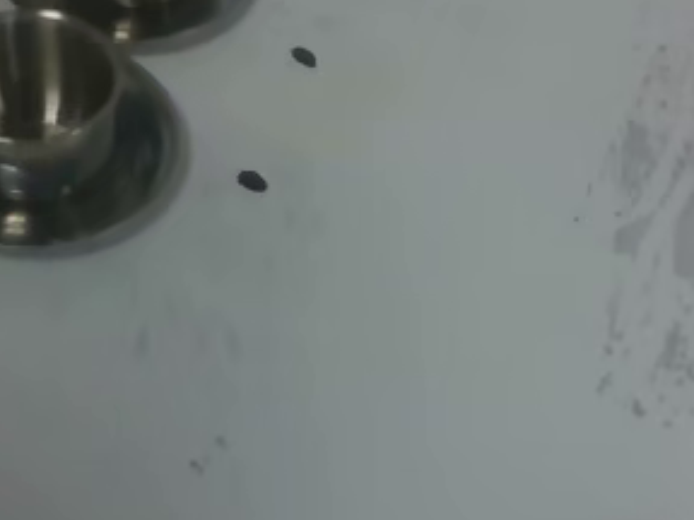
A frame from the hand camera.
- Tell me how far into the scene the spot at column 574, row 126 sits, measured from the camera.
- Looks like 51.1 cm.
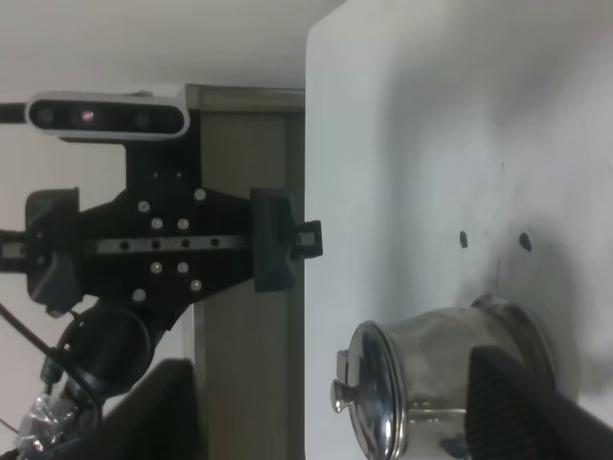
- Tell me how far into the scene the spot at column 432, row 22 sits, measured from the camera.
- Looks like 49.8 cm.
